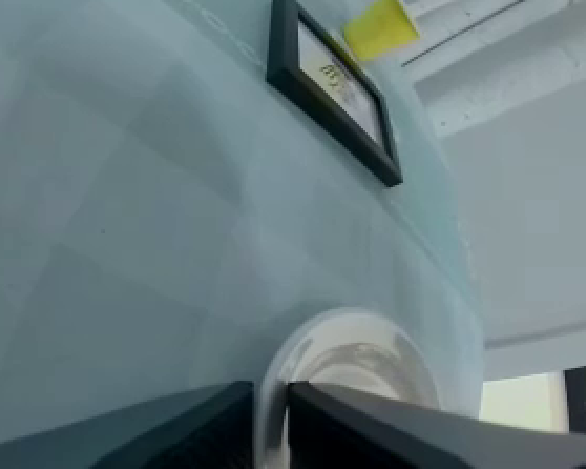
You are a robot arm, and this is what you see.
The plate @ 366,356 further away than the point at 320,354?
yes
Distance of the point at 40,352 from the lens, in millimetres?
~62 millimetres
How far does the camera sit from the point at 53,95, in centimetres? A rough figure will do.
~8 centimetres
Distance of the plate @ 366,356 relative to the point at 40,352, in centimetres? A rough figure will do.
~14 centimetres
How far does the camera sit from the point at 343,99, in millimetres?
~238 millimetres
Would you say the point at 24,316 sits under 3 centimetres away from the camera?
no
